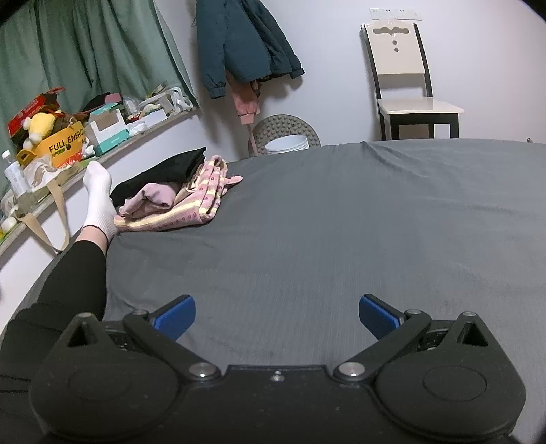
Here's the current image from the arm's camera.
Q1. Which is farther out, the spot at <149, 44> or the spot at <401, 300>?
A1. spot at <149, 44>

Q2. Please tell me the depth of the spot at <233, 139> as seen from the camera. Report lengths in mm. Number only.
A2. 1685

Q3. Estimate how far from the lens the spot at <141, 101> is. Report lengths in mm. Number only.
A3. 1157

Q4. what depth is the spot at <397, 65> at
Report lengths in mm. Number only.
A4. 1114

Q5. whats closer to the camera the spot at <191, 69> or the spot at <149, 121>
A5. spot at <149, 121>

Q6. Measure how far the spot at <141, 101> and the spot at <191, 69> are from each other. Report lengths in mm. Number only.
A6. 355

